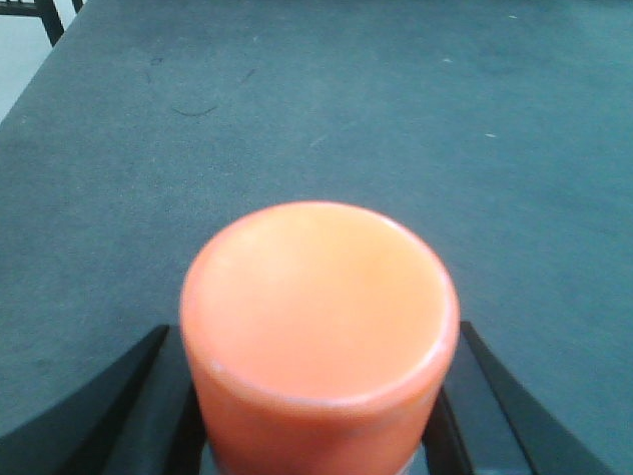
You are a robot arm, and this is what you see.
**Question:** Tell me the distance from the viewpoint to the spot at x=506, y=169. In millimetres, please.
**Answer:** Relative to the camera, the spot at x=506, y=169 sits at a depth of 407 millimetres.

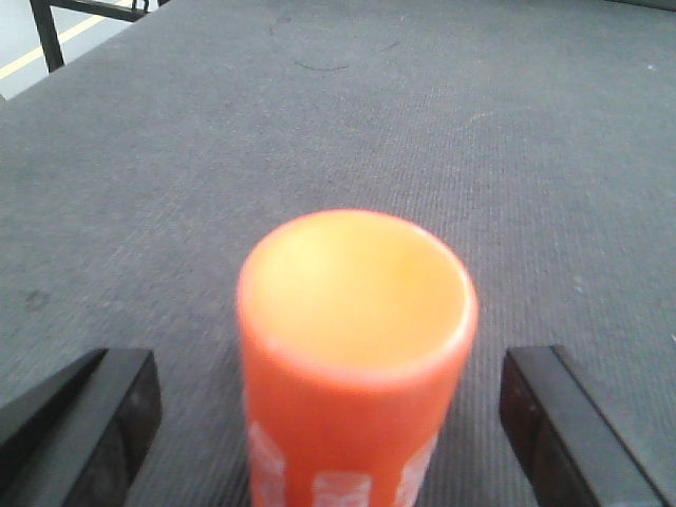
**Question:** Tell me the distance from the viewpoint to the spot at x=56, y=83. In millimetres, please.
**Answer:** Relative to the camera, the spot at x=56, y=83 sits at a depth of 282 millimetres.

